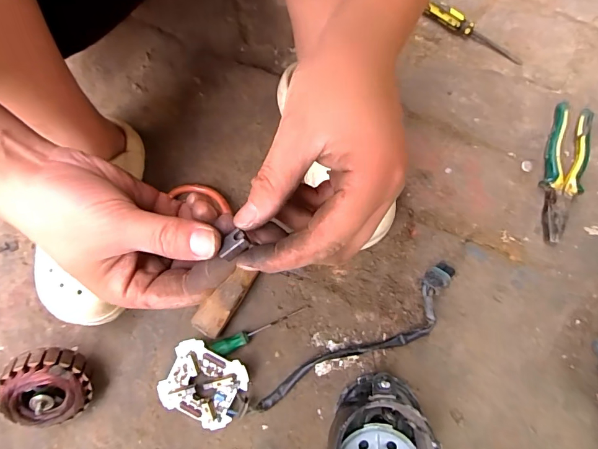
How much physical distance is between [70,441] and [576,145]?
735 mm

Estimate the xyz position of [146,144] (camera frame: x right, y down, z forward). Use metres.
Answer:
(-0.203, -0.107, 0.514)

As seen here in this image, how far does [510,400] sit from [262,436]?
29.5 centimetres

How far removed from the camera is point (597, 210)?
51.3 cm

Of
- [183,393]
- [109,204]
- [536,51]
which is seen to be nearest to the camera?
[109,204]

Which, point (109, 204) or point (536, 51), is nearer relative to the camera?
point (109, 204)

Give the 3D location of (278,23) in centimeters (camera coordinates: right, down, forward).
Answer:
(-3.0, -29.6, 56.9)

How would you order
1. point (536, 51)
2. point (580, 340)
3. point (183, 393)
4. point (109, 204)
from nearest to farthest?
point (109, 204)
point (183, 393)
point (580, 340)
point (536, 51)

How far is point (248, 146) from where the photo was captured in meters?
0.52

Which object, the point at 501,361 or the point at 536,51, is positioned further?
the point at 536,51

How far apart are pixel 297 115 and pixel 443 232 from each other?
1.229 ft

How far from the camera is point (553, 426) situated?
45.1cm

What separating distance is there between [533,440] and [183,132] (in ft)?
1.88

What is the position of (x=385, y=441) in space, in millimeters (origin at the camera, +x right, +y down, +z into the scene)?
(98, 246, 439)

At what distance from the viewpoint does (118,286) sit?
210 mm

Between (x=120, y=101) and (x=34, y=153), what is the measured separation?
0.35 m

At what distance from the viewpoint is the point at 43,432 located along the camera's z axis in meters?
0.45

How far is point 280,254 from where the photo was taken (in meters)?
0.18

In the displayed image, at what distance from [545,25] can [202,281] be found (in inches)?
25.06

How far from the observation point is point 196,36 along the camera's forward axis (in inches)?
21.99

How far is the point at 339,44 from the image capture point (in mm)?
188

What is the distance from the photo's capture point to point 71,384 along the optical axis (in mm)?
404

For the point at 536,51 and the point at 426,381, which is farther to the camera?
the point at 536,51
